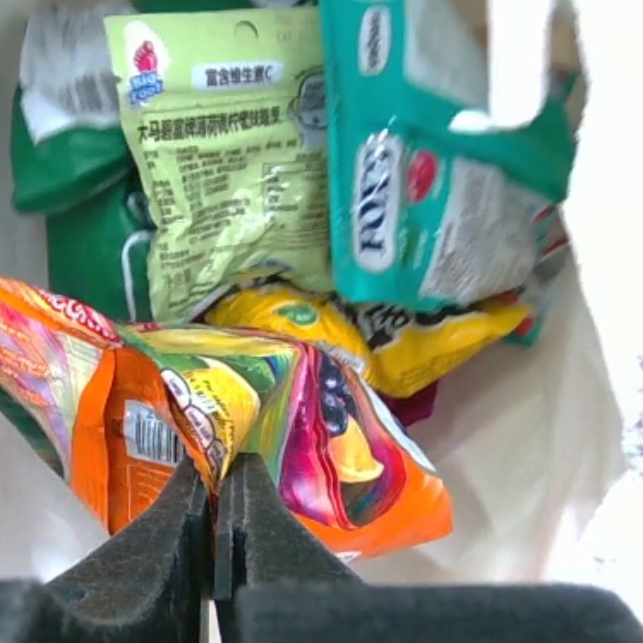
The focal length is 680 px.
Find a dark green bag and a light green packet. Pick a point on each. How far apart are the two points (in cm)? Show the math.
Dark green bag: pixel (69, 199), depth: about 22.3 cm
Light green packet: pixel (218, 156), depth: about 21.7 cm
Offset across the image: about 5.1 cm
Depth offset = 22.3 - 21.7 = 0.6 cm
Distance = sqrt(offset across the image^2 + depth offset^2) = sqrt(5.1^2 + 0.6^2) = 5.1 cm
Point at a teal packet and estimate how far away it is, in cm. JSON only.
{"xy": [422, 172], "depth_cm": 22.8}
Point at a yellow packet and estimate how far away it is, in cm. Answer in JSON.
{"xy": [422, 333], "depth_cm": 26.1}
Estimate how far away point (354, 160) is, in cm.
21.6
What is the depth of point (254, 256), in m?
0.234
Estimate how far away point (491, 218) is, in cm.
24.5
